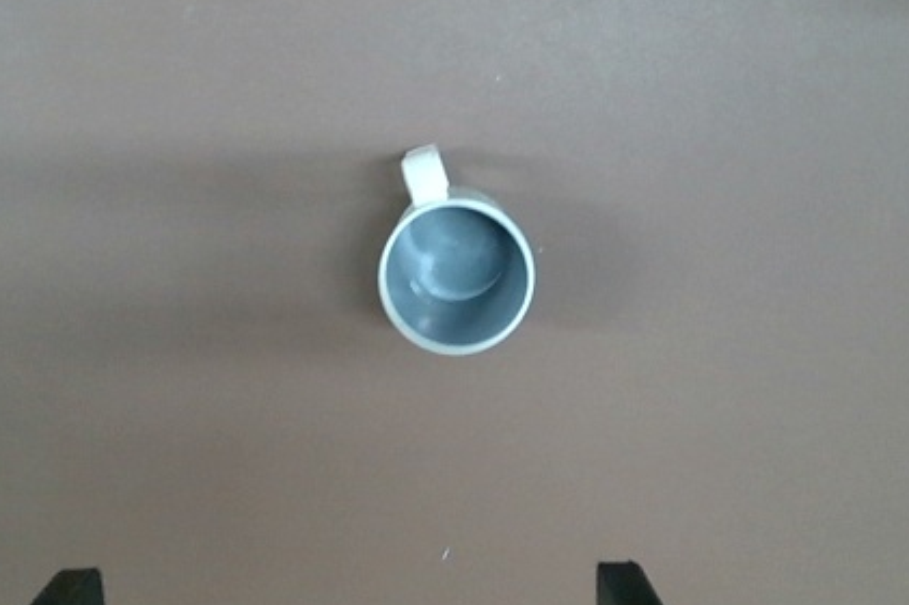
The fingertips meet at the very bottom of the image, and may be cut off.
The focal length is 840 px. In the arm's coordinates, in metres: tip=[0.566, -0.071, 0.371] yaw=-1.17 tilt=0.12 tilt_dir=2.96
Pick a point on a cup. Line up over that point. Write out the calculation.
Cup: at (458, 260)
Going straight down, the gripper lands at: (423, 243)
Error right in the image ≈ 0.022 m
Error up in the image ≈ -0.010 m
Image right, in the arm's axes = (cos(yaw), sin(yaw)) = (cos(-1.17), sin(-1.17)) = (0.390, -0.921)
Image up, in the arm's axes = (-sin(yaw), cos(yaw)) = (0.921, 0.390)
Move = error right · image right + error up · image up = 0.022 · (0.390, -0.921) + (-0.010) · (0.921, 0.390) = (-0.001, -0.024) m
Goal = tip + move = (0.566, -0.071) + (-0.001, -0.024) = (0.565, -0.095) m
Distance to move = √((-0.001)² + (-0.024)²) = 0.024 m
Already lined up (within 0.02 m)? 0.024 ≥ 0.02, so no
